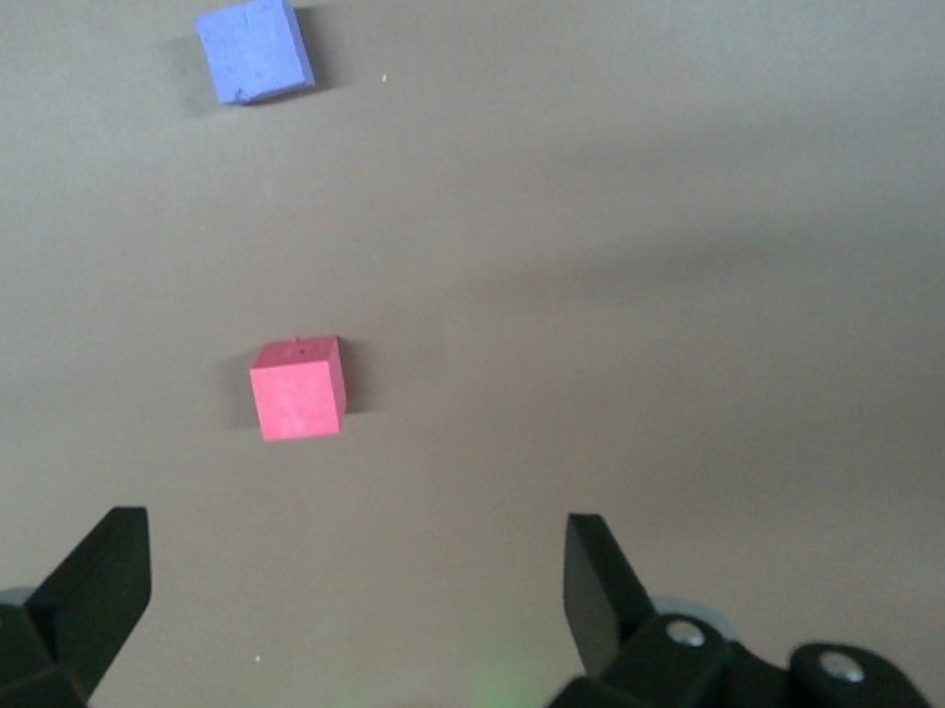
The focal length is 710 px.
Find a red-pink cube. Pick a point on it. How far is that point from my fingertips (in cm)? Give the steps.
Where the fingertips would meet: pixel (358, 552), depth: about 16.4 cm
Red-pink cube: pixel (297, 390), depth: about 53.0 cm
Ahead = object depth - fingertip depth = 53.0 - 16.4 = 36.6 cm
Right of the fingertips: about -6.8 cm
Down from the fingertips: about 1.6 cm
Straight-line distance = sqrt(ahead^2 + right^2 + down^2) = sqrt(36.6^2 + (-6.8)^2 + 1.6^2) = 37.3 cm
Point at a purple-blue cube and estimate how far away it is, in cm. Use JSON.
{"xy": [255, 50], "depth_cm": 47.3}
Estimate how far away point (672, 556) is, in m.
0.63
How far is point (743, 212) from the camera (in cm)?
55.5
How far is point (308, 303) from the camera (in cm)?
57.4
